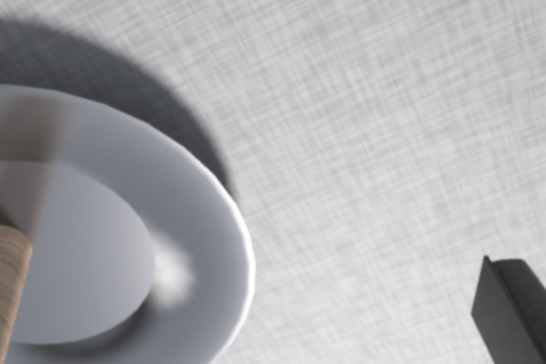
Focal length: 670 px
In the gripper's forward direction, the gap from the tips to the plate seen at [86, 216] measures 4.3 inches.
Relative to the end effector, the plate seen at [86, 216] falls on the left.
